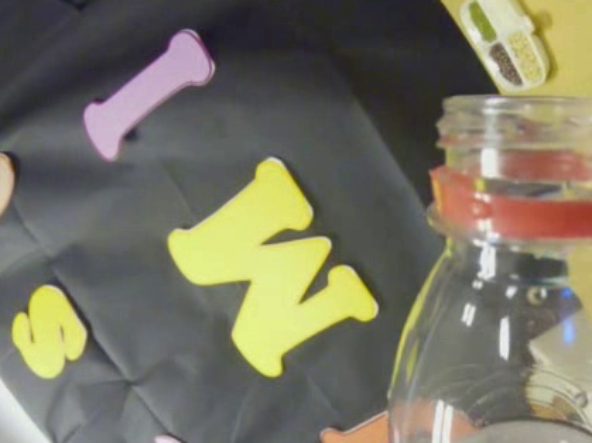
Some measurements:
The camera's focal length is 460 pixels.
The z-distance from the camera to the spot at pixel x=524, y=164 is 6.2 cm.
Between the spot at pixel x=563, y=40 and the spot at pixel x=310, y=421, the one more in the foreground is the spot at pixel x=563, y=40.
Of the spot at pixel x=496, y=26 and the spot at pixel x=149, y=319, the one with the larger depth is the spot at pixel x=149, y=319.
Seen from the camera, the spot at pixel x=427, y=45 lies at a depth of 72.9 cm.
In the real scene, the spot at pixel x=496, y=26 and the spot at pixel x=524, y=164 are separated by 46.3 cm, point to point.
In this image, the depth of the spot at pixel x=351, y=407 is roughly 77.0 cm.
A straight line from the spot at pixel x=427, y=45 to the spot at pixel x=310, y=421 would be 80.4 cm long.
